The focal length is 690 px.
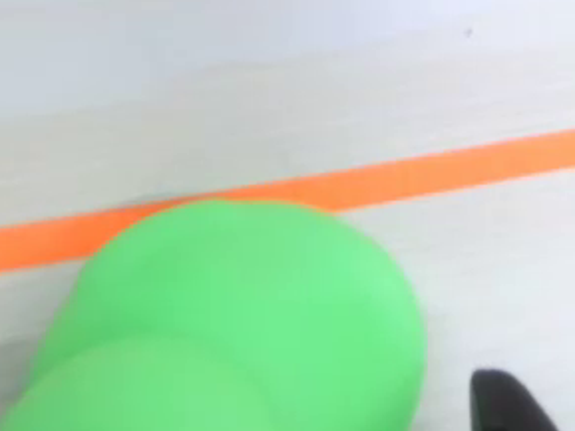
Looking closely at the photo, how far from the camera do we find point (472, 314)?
14.6cm

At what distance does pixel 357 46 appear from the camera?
0.169 m

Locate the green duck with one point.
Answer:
(219,420)

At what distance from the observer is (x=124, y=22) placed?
16.6 cm

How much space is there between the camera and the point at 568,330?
0.478 ft

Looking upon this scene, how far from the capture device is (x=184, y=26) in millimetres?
167

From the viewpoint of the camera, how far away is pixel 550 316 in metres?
0.147

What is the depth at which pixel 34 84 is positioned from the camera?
0.157 meters

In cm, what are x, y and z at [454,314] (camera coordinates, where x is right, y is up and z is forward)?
(3.6, -2.1, 14.6)

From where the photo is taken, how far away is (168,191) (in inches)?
5.92
